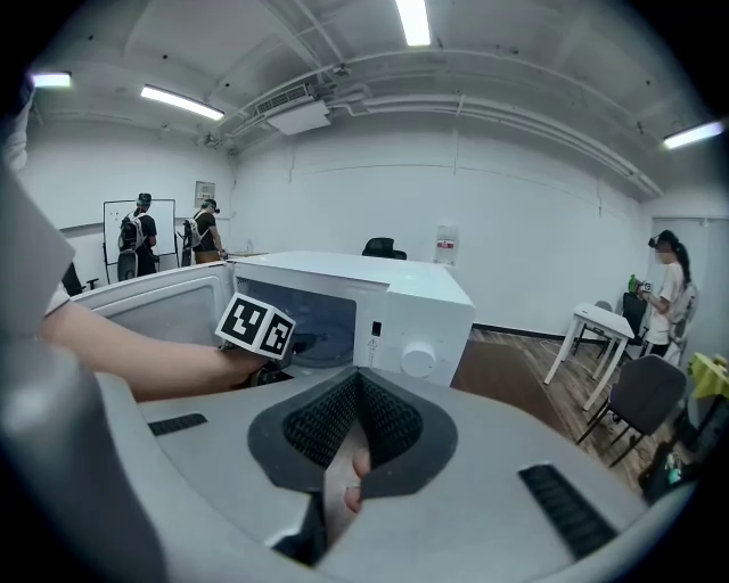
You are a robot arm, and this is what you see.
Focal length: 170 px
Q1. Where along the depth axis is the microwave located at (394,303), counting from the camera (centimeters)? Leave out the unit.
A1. 18.5

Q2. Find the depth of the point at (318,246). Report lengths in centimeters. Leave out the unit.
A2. 269.5

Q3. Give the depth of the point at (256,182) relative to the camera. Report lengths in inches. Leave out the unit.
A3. 112.6

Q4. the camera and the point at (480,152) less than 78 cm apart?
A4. No

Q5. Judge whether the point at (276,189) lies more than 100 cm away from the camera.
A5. Yes

